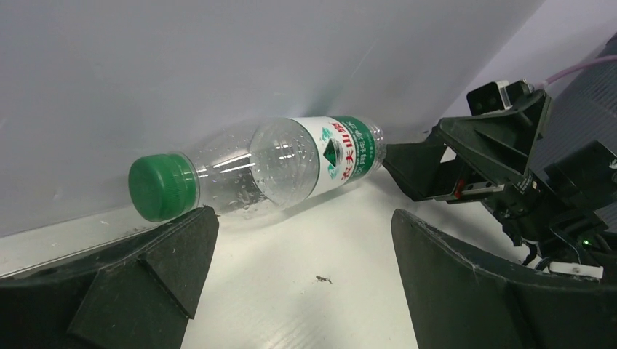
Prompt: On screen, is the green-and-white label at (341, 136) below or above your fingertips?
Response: above

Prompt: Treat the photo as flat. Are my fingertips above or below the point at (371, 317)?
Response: above

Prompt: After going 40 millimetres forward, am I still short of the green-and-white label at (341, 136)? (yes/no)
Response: yes

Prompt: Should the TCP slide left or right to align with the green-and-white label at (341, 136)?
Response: right

